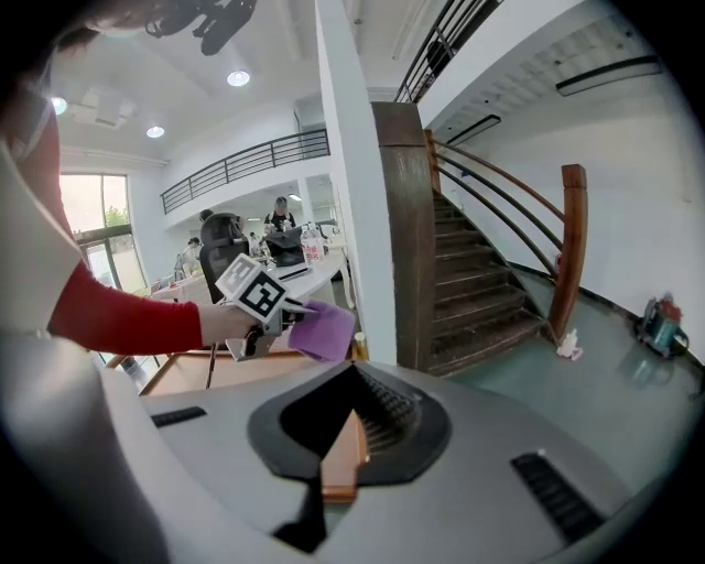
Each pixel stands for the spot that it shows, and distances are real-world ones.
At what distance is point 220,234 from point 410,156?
89.9 centimetres

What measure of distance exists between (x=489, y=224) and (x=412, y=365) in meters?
2.861

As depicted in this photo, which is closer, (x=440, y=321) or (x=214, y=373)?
(x=214, y=373)

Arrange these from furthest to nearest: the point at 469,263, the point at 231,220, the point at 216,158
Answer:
the point at 216,158 > the point at 469,263 > the point at 231,220

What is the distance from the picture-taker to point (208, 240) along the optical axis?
635 mm

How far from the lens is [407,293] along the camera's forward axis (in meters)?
0.479

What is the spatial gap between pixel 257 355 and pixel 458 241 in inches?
68.33

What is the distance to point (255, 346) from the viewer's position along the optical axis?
24.2 cm

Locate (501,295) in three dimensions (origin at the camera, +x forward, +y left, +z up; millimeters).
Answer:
(1025, -1144, -123)

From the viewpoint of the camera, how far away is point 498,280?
44.17 inches

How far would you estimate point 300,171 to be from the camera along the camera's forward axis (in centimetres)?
343.8

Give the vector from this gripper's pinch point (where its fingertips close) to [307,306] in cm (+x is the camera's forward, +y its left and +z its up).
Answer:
(22.9, 8.6, -0.3)

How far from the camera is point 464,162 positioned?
1.913 meters

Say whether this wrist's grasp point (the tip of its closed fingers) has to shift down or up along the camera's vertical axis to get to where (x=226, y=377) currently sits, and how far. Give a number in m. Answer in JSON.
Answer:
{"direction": "down", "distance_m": 0.180}

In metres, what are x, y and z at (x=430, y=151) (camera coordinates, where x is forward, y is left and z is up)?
(1.882, -1.091, 1.817)

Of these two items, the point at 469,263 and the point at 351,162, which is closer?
the point at 351,162

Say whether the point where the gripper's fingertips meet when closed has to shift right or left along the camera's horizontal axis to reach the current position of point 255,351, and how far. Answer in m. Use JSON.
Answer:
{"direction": "left", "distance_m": 0.161}

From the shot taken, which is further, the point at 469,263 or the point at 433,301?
the point at 469,263

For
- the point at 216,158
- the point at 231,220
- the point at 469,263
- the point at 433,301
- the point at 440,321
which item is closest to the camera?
the point at 433,301

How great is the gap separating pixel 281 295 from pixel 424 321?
450 millimetres

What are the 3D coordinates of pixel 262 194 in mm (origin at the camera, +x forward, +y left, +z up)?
(3640, 2282, 2163)

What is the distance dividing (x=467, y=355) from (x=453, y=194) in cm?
314.2

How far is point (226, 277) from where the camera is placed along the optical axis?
0.215 meters

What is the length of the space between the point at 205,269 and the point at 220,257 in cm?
10.5

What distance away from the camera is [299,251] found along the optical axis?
1012 millimetres

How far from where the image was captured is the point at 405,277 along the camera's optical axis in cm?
46.3

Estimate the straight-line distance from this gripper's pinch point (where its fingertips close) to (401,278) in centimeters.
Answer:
39.0
